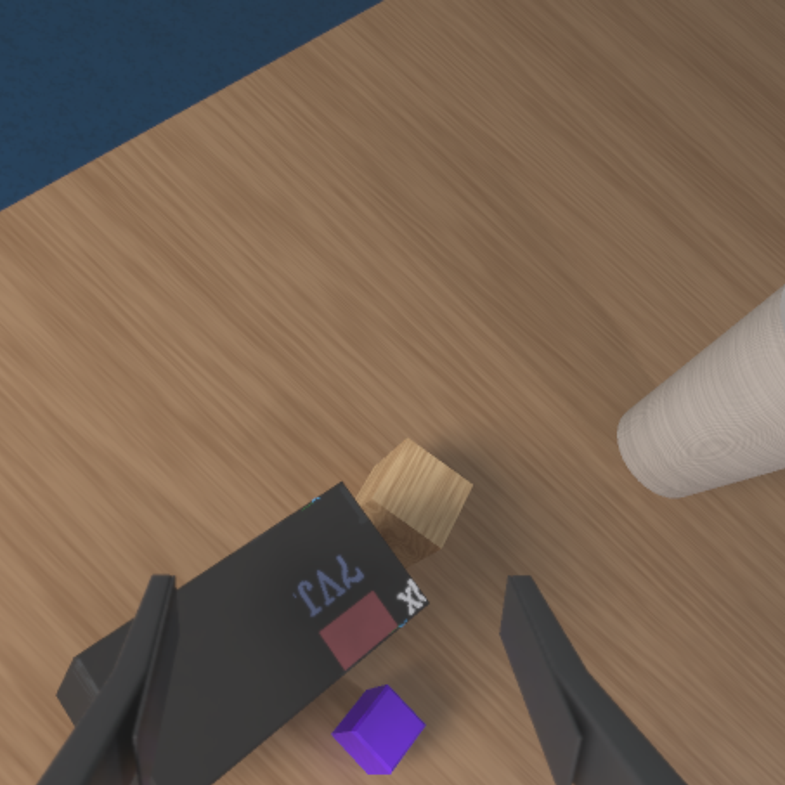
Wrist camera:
For the fingertips to be even with the cube at pixel x=413, y=501, the arm must advance 4.6 inches.
Weighing the block at pixel x=378, y=730 against the cup at pixel x=747, y=397, the one closer to the hand is the block.
Lining my fingers up with the cube at pixel x=413, y=501 takes a sideways move of 1.4 inches to the right.
